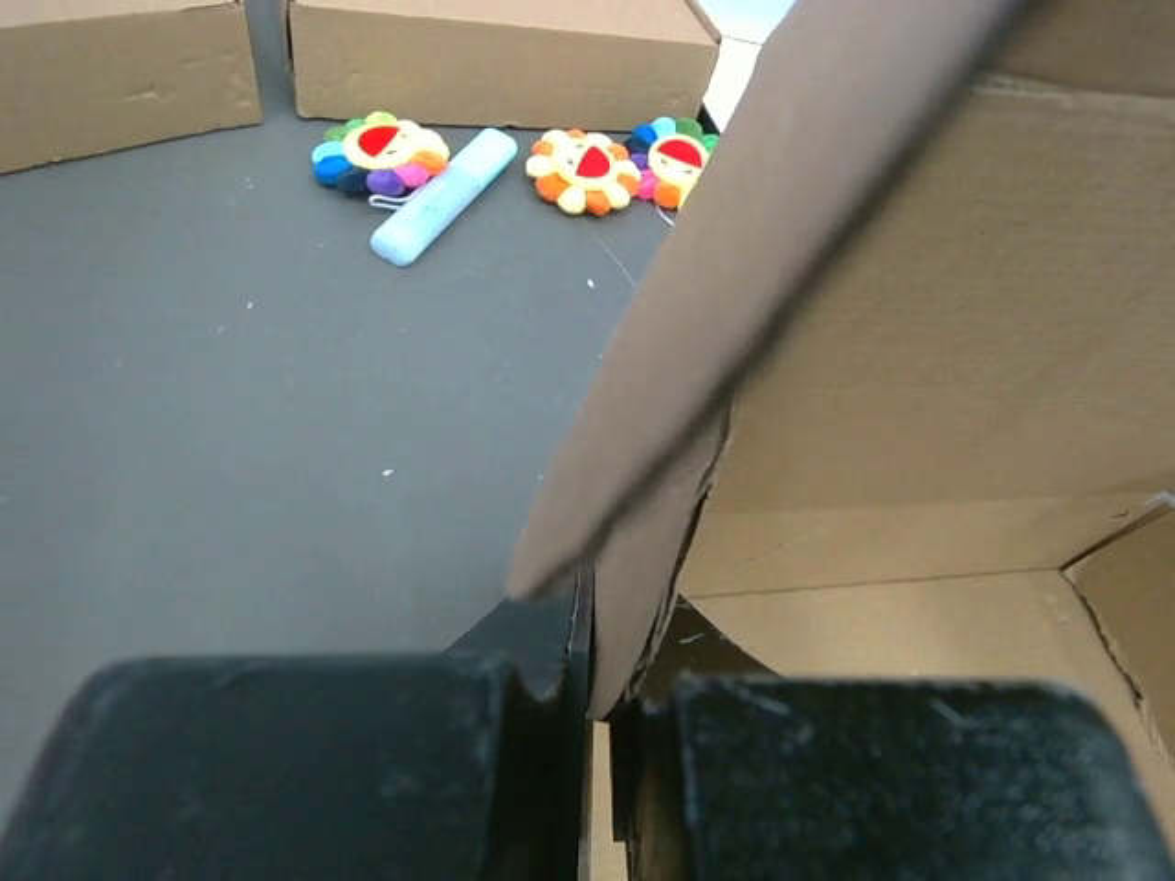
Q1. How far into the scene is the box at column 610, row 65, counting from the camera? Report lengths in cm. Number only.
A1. 43.9

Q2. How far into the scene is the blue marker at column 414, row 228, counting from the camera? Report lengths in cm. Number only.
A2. 35.7

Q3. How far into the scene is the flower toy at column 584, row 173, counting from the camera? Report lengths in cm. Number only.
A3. 41.2

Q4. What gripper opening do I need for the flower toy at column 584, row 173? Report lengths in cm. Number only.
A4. 6.6

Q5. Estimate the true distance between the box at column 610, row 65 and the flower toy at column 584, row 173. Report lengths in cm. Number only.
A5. 8.4

